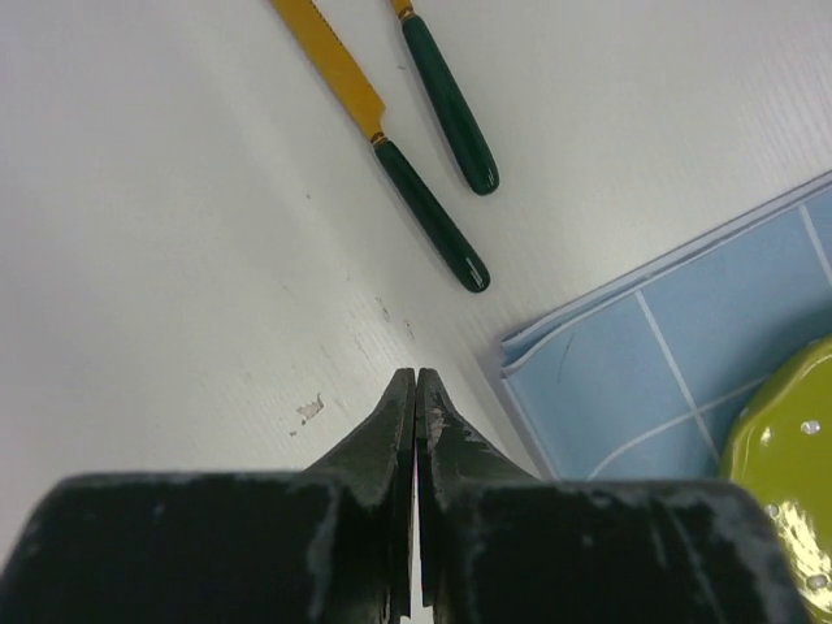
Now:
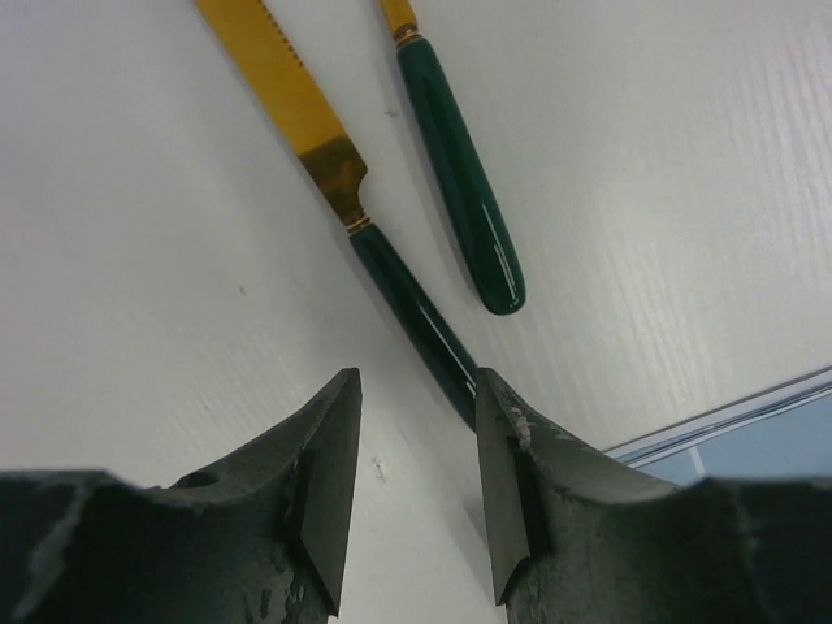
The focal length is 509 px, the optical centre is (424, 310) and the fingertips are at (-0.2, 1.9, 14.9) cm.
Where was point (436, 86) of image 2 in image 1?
[427, 46]
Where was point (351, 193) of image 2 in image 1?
[375, 122]
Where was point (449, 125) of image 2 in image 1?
[437, 69]
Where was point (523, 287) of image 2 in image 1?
[497, 175]
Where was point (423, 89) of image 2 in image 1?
[419, 49]
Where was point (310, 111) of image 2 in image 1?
[345, 71]
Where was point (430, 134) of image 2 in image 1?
[426, 76]
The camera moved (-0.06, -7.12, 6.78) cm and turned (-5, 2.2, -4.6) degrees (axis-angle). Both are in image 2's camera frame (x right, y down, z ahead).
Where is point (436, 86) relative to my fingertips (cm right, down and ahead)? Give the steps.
Match in image 1: (427, 46)
Lens distortion: small
Corrected for the turn = (427, 46) rotated by (5, -2.2, 4.6) degrees = (431, -13)
Shift in y = -13 − 86 = -99 px
Pixels from centre = -13 − 310 = -323 px
Depth = (focal length × move down − pixels from centre × move ahead) / shift = (509 × (-7.12) − (-323) × 6.78) / (-99) = (-3624.08 − (-2189.94)) / (-99) = -1434.14 / (-99) = 14.5 cm
Right of the camera = (x − centre x) × depth / focal length = (436 − 424) × 14.5 / 509 = 0.3 cm
Down from the camera = (y − centre y) × depth / focal length = (86 − 310) × 14.5 / 509 = -6.4 cm
Offset = (right, down, depth) − fingertips = (0.3, -6.4, 14.5) − (-0.2, 1.9, 14.9) = (0.5, -8.3, -0.4) cm
Between the fingers? no
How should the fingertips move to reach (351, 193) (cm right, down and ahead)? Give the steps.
Match in image 1: (375, 122)
Lens distortion: small
Corrected for the turn = (375, 122) rotated by (5, -2.2, 4.6) degrees = (371, 65)
Shift in y = 65 − 193 = -128 px
Pixels from centre = 65 − 310 = -245 px
Depth = (focal length × move down − pixels from centre × move ahead) / shift = (509 × (-7.12) − (-245) × 6.78) / (-128) = (-3624.08 − (-1661.1)) / (-128) = -1962.98 / (-128) = 15.3 cm
Right of the camera = (x − centre x) × depth / focal length = (351 − 424) × 15.3 / 509 = -2.2 cm
Down from the camera = (y − centre y) × depth / focal length = (193 − 310) × 15.3 / 509 = -3.5 cm
Offset = (right, down, depth) − fingertips = (-2.2, -3.5, 15.3) − (-0.2, 1.9, 14.9) = (-2.0, -5.4, 0.4) cm
Between the fingers? no
